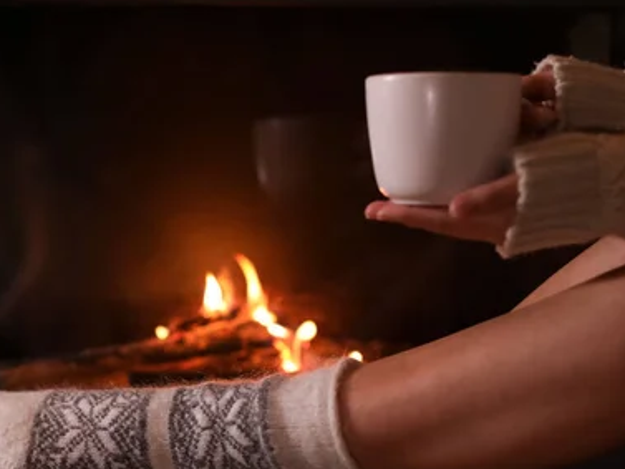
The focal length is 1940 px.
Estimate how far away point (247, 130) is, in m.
1.685
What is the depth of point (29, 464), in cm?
138.2
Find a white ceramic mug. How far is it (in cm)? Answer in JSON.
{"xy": [440, 131], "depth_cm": 123.8}
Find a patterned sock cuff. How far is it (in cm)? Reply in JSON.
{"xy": [312, 430], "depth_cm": 130.9}
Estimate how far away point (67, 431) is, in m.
1.379
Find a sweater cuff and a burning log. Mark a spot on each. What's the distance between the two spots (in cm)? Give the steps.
Sweater cuff: at (556, 196), depth ≈ 125.1 cm
Burning log: at (191, 348), depth ≈ 165.6 cm
Offset in the image plane ≈ 25.5 cm
Depth offset = 165.6 - 125.1 = 40.5 cm
Straight-line distance = sqrt(offset in the image plane^2 + depth offset^2) = sqrt(25.5^2 + 40.5^2) = 47.9 cm
